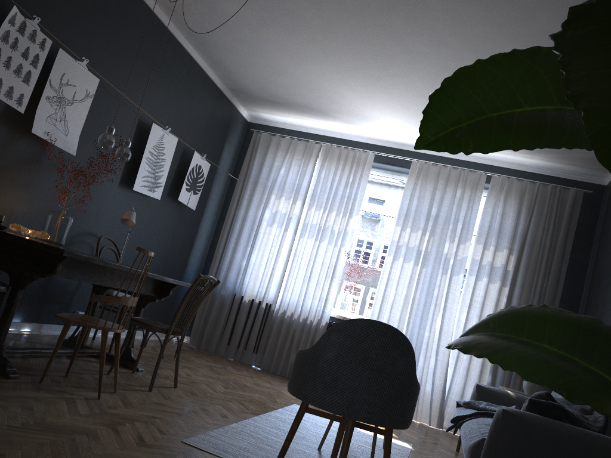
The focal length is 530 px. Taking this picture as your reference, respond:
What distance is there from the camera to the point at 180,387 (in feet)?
12.4

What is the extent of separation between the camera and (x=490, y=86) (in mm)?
654

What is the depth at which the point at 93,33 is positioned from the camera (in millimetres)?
4142

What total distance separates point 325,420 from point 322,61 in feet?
10.3

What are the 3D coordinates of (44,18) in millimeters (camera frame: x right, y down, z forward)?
(-1820, -1525, 3689)

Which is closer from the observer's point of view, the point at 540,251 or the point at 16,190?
the point at 16,190

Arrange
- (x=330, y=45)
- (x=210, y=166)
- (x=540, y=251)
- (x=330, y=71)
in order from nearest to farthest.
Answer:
(x=330, y=45)
(x=330, y=71)
(x=540, y=251)
(x=210, y=166)

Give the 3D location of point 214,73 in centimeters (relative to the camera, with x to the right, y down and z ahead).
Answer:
(-101, -181, 585)

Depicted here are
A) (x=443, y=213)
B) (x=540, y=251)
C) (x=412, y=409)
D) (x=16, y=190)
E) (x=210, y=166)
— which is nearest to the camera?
(x=412, y=409)

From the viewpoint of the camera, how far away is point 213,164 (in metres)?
6.36

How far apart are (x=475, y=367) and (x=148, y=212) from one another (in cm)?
370

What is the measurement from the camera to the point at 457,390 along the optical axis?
5.48 meters

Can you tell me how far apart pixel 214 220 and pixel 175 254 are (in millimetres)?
864

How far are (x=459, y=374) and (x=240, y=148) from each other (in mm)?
3841

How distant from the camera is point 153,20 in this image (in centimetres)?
476

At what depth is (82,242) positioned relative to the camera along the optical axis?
14.9ft

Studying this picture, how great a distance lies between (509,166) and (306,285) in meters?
2.66

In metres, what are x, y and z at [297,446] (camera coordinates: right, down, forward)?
(-0.05, 1.21, 3.06)

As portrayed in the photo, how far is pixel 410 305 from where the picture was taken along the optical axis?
18.9 ft

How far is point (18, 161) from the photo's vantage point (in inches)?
148

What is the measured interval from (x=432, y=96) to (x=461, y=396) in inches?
208

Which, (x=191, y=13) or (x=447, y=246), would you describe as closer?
(x=191, y=13)
